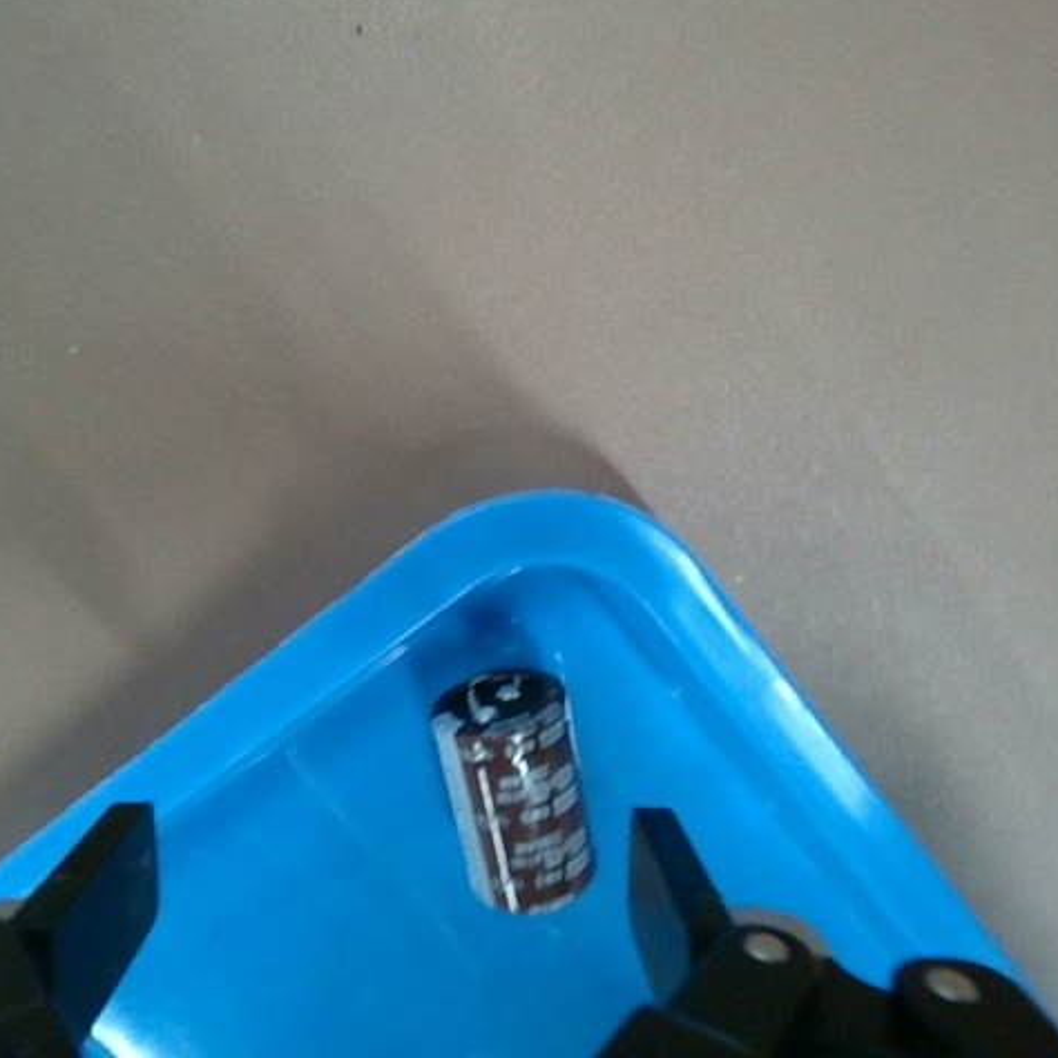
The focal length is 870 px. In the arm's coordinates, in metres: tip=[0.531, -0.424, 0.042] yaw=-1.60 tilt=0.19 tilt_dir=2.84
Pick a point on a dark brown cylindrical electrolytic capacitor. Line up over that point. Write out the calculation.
Dark brown cylindrical electrolytic capacitor: pixel (501, 724)
Spot straight below the gripper: (413, 740)
Gap right in the picture: about 0.021 m
Gap up in the picture: about 0.019 m
Picture right, in the arm's axes = (cos(yaw), sin(yaw)) = (cos(-1.60), sin(-1.60)) = (-0.029, -1.000)
Picture up, in the arm's axes = (-sin(yaw), cos(yaw)) = (1.000, -0.029)
Move = gap right * picture right + gap up * picture up = 0.021 * (-0.029, -1.000) + 0.019 * (1.000, -0.029) = (0.018, -0.022) m
Goal = tip + move = (0.531, -0.424) + (0.018, -0.022) = (0.549, -0.446) m
Distance to move = sqrt(0.018^2 + (-0.022)^2) = 0.028 m
Already lined up (within 0.02 m)? 0.028 >= 0.02, so no
